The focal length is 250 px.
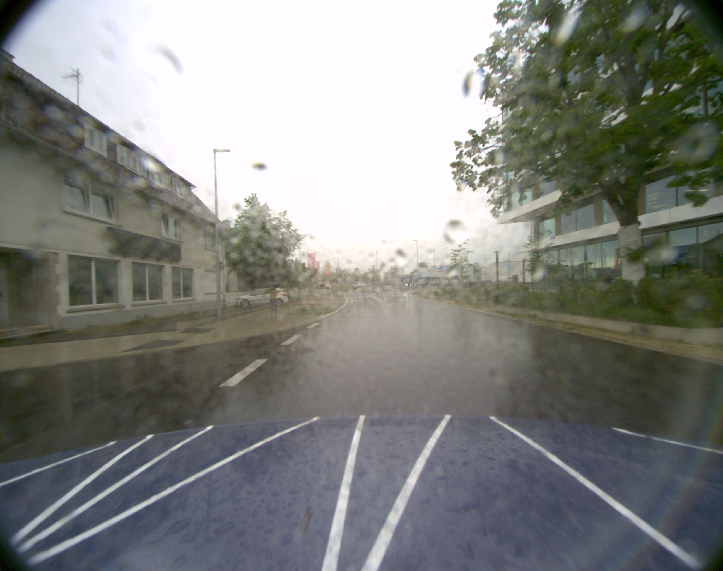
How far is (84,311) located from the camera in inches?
388

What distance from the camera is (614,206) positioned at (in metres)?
9.95

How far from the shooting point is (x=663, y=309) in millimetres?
6702

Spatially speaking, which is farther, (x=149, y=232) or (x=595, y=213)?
(x=595, y=213)

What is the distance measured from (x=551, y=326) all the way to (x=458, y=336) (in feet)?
12.1

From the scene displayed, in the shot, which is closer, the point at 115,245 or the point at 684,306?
the point at 684,306

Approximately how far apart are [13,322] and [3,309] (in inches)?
18.9

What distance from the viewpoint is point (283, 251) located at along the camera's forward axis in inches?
1102

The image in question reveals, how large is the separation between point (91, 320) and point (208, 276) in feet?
29.2

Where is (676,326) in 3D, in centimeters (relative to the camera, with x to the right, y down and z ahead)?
(784, 96, 636)

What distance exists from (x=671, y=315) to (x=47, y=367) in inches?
605

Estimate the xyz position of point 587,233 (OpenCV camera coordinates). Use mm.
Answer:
(22043, -5415, 24984)

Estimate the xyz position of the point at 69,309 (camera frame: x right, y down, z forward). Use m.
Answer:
(-10.73, 0.78, 9.28)

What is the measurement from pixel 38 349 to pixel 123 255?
18.7 feet

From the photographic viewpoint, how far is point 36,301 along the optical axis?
8.53 m

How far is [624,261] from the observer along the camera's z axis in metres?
9.33

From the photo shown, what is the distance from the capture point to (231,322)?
12.3 meters

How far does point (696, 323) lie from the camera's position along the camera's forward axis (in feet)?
20.3

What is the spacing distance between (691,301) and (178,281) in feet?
77.3

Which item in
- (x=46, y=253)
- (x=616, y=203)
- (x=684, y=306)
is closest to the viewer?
(x=684, y=306)

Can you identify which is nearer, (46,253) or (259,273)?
(46,253)

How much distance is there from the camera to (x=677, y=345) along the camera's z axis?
5893mm

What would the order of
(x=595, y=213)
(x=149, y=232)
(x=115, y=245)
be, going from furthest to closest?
(x=595, y=213) > (x=149, y=232) > (x=115, y=245)
